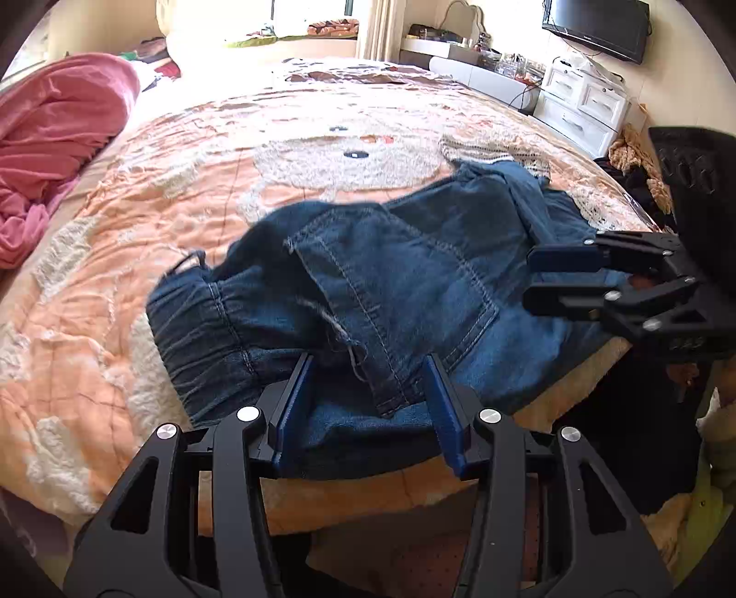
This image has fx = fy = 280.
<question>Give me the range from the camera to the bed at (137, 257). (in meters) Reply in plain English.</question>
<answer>Measured from the camera, the bed at (137, 257) is 0.187 m away.</answer>
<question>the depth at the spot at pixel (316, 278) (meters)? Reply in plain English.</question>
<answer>Seen from the camera, the spot at pixel (316, 278) lies at a depth of 0.124 m.</answer>
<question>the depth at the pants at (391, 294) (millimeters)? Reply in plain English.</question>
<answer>The z-distance from the camera to the pants at (391, 294) is 143 mm.</answer>
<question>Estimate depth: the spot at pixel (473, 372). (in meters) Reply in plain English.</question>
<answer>The depth of the spot at pixel (473, 372) is 0.134 m.</answer>
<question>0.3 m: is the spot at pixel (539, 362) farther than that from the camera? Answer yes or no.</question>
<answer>no</answer>
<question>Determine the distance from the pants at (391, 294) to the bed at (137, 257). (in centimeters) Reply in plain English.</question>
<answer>The segment joining the pants at (391, 294) and the bed at (137, 257) has a length of 22.0 cm.</answer>
